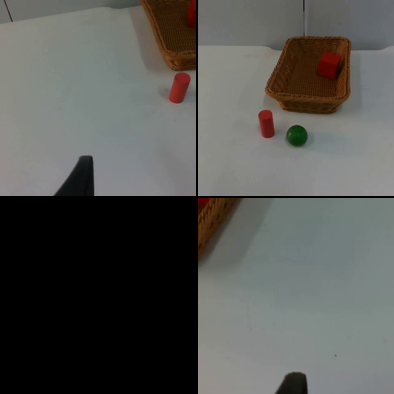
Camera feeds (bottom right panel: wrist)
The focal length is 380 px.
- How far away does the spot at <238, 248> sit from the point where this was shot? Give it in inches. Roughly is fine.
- 23 in.
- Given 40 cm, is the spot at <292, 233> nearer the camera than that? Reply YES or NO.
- NO.
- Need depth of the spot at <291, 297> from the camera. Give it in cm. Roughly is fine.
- 51 cm.
